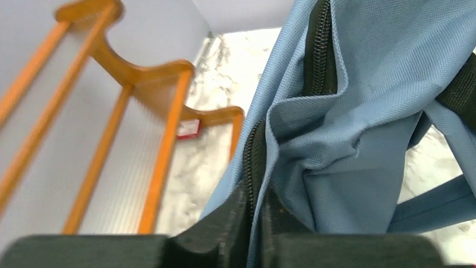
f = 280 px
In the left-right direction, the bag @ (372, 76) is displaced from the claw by 7.3 cm right.
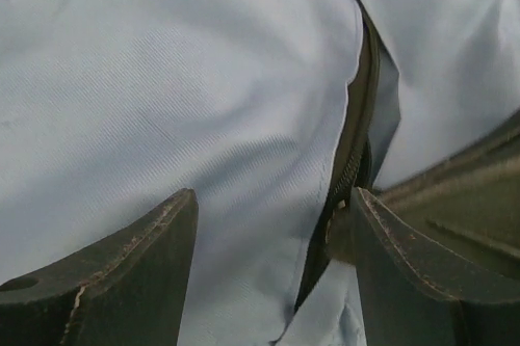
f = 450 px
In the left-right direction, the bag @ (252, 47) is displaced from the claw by 1.1 cm left.
